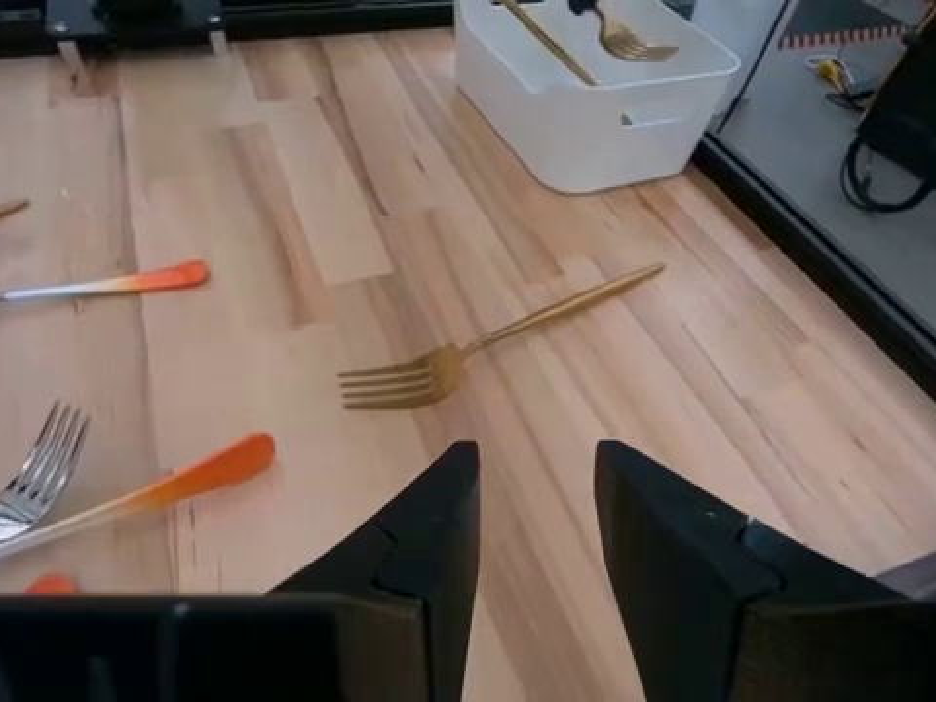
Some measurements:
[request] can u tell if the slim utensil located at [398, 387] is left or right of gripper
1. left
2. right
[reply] 1.
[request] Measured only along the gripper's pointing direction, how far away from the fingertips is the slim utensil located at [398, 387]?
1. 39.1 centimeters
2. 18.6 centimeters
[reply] 2.
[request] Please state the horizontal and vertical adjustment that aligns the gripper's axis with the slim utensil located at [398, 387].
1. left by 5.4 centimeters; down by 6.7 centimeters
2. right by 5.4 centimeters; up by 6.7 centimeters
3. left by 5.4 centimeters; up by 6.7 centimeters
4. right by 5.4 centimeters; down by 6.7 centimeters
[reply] 1.
